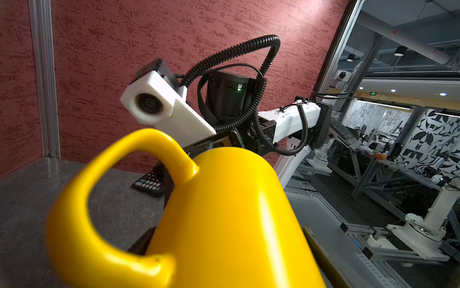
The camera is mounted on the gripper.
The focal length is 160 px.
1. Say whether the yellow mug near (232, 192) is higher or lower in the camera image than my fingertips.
higher
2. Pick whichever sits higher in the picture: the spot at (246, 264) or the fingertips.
the fingertips
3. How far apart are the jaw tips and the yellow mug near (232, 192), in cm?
3.6 cm
